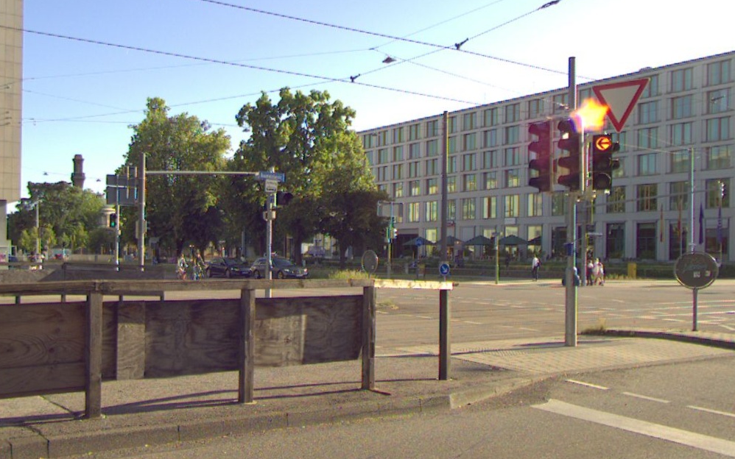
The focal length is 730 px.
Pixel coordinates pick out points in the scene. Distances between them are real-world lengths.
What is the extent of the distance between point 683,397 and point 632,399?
556 millimetres

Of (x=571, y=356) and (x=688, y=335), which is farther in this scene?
(x=688, y=335)

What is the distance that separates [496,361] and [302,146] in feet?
195

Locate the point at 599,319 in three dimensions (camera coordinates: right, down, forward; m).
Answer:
(4.98, 1.92, 17.06)

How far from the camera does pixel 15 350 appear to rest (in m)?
5.07

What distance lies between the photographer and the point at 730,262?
2983 inches

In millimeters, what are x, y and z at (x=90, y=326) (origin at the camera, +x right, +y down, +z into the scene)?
(-2171, 739, 5425)

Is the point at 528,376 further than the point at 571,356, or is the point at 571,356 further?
the point at 571,356

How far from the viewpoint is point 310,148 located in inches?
2639

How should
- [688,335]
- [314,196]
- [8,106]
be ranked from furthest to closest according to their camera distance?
[314,196], [8,106], [688,335]

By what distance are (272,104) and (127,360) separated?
6421 centimetres

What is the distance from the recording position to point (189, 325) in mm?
6046

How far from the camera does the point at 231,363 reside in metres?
6.33

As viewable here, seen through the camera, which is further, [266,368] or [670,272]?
[670,272]

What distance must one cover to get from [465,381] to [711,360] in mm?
4719

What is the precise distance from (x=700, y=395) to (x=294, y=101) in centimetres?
6023

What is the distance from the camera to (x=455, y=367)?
883 cm

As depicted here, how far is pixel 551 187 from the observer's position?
12.0 metres

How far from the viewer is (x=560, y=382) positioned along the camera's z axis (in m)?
8.54

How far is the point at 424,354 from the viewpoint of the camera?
9.94m

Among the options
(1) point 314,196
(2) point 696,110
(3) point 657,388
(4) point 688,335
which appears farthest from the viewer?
(2) point 696,110

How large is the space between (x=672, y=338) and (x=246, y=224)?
61092mm

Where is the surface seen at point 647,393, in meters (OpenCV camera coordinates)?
(2.88, 1.67, 8.22)
